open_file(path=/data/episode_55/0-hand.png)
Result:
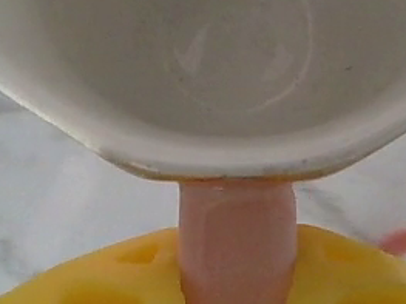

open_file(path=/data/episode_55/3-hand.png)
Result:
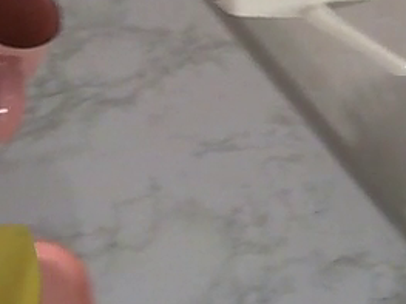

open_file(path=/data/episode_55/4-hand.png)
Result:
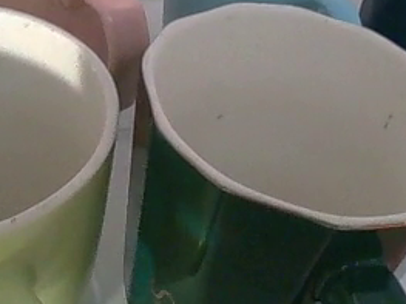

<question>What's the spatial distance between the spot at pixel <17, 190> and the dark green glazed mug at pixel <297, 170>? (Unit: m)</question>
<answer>Roughly 0.090 metres</answer>
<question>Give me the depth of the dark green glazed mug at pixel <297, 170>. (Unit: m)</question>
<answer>Roughly 0.204 metres</answer>
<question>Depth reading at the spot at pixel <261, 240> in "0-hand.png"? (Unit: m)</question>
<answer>Roughly 0.075 metres</answer>
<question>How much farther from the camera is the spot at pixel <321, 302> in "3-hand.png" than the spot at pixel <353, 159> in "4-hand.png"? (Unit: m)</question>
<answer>0.397 metres</answer>
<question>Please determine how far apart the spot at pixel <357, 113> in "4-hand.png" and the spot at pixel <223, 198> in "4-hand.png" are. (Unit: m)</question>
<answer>Roughly 0.075 metres</answer>
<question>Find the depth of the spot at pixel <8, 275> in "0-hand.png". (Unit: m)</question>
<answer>Roughly 0.363 metres</answer>
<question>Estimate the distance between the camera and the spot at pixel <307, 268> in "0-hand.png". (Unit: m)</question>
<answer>Roughly 0.078 metres</answer>
